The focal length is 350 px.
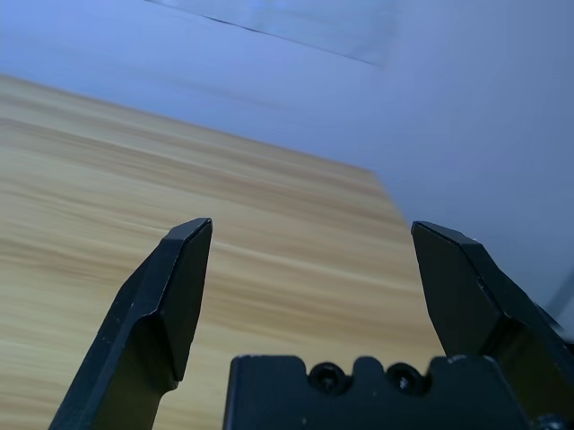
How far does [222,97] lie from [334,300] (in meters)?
0.705

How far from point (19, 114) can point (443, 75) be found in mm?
1034

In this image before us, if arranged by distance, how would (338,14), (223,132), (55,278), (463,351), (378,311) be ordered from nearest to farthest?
(463,351)
(55,278)
(378,311)
(338,14)
(223,132)

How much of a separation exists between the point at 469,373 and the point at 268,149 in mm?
966

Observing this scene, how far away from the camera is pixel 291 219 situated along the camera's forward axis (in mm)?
645

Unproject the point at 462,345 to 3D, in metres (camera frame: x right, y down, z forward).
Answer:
(0.049, 0.036, 0.095)

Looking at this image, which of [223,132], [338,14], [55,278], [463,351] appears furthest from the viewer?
[223,132]

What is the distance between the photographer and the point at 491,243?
1.142 meters

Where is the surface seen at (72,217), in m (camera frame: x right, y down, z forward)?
(-0.285, 0.005, 0.478)

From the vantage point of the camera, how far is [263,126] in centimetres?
99.7

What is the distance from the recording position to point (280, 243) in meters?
0.561

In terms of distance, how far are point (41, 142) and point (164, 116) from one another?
0.360 meters

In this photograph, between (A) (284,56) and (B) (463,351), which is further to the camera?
(A) (284,56)

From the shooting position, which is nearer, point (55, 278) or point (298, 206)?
point (55, 278)

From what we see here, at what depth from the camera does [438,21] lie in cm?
88.1

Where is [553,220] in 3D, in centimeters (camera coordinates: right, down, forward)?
(85.6, 2.4, 110.6)

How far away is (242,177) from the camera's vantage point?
2.538ft

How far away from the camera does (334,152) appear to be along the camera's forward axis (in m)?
1.026

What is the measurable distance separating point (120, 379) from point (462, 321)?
0.085 meters

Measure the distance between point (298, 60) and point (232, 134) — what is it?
10.53 inches

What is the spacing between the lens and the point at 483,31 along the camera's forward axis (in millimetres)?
889

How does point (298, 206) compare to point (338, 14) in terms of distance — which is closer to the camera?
point (298, 206)

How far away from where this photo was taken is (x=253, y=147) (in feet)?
3.236
